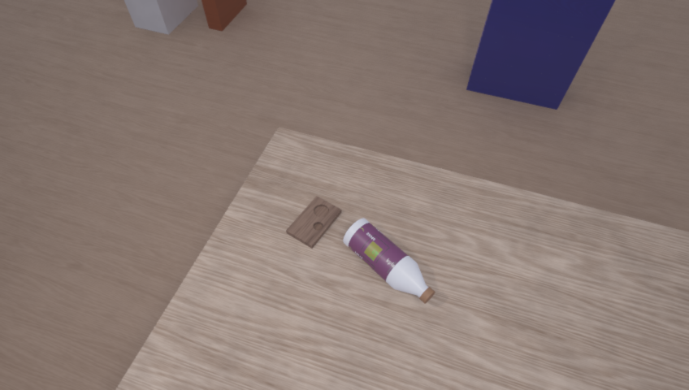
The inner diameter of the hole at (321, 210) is 1.3 in.
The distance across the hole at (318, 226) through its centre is 0.9 in.
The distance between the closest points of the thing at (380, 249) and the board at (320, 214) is 2.2 in.
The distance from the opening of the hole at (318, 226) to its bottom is 0.3 in.
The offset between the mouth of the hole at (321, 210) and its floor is 0.3 in.
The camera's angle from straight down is 37°.
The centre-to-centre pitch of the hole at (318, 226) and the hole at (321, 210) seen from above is 1.6 in.
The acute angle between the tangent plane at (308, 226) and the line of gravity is 89°.
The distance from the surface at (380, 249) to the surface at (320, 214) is 7.2 in.
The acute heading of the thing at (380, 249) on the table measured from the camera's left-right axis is 46°.
